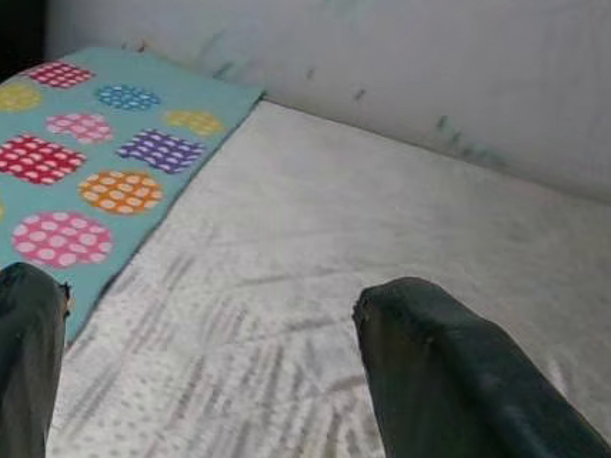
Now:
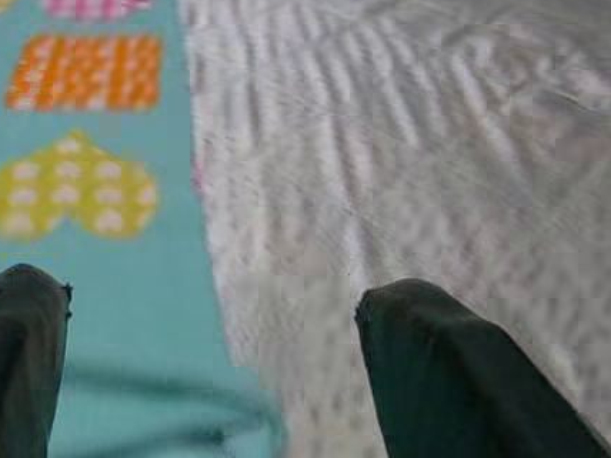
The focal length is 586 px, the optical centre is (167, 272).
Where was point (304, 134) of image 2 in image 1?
[118, 446]
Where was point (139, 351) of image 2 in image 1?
out of view
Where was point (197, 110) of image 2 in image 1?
hidden
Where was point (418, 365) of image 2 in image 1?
on the gripper
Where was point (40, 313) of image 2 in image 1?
on the gripper
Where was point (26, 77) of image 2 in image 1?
out of view
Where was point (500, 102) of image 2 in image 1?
out of view
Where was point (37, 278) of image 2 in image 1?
on the gripper
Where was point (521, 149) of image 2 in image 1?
out of view
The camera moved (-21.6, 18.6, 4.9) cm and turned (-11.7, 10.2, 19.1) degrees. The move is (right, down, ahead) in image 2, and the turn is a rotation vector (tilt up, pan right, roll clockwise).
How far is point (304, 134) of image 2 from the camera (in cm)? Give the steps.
In image 1: (118, 446)
Lens distortion: small
Corrected for the turn = (118, 446) rotated by (11.7, -10.2, -19.1) degrees = (56, 349)
Shift in x = 56 − 304 = -248 px
Pixels from centre = 56 − 167 = -111 px
Depth = (focal length × move right − pixels from centre × move ahead) / shift = (586 × (-21.6) − (-111) × 4.9) / (-248) = (-12657.6 − (-543.9)) / (-248) = -12113.7 / (-248) = 48.8 cm
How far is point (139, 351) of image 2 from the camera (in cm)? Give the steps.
In image 1: out of view, so can't triangulate
Depth ≈ 32.4 cm
